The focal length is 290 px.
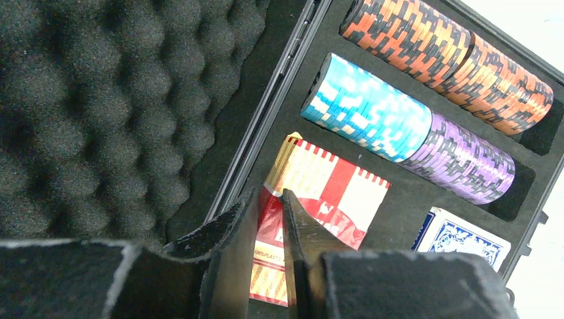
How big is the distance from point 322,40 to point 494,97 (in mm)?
110

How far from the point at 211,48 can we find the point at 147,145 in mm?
55

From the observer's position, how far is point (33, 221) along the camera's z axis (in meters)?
0.104

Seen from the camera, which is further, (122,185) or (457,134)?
(457,134)

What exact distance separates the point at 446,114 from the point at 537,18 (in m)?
0.164

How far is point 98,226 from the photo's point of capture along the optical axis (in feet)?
0.410

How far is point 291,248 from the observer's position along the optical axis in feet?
0.250

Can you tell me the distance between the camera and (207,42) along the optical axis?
13.5 cm

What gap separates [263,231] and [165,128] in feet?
0.235

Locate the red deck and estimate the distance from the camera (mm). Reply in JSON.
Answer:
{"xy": [318, 193], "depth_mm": 159}

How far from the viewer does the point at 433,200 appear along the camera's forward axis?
0.185 metres

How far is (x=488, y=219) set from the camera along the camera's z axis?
19.5cm

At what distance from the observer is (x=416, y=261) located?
0.109 feet

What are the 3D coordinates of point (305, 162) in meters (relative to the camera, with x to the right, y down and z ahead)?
(0.013, 0.001, 0.154)

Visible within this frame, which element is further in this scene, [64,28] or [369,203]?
[369,203]

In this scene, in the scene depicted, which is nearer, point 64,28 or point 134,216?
point 64,28

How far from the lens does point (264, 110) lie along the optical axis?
0.521 ft

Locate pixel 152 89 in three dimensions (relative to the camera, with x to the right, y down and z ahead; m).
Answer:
(-0.055, -0.031, 0.121)

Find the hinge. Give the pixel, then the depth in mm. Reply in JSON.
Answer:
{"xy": [273, 107], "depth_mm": 159}
